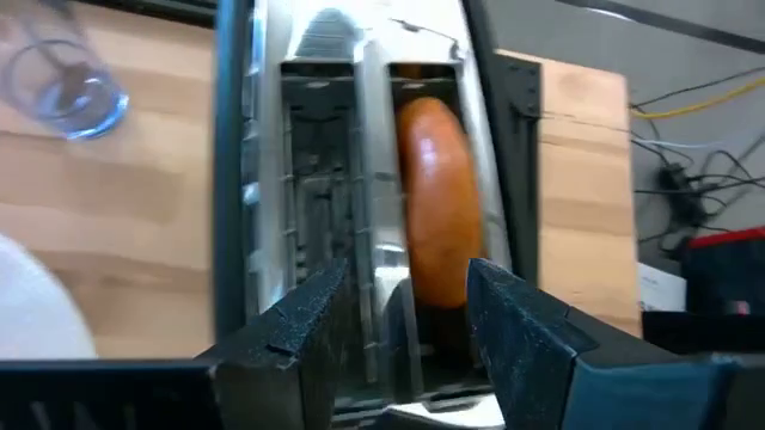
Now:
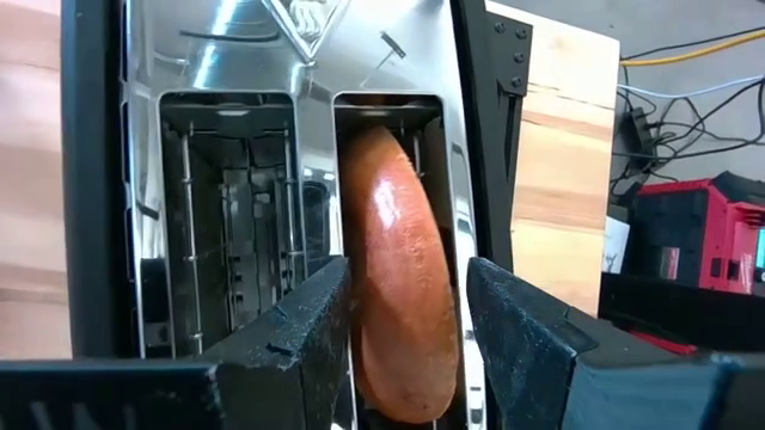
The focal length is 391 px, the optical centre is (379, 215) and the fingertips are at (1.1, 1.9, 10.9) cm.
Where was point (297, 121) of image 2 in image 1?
[359, 90]
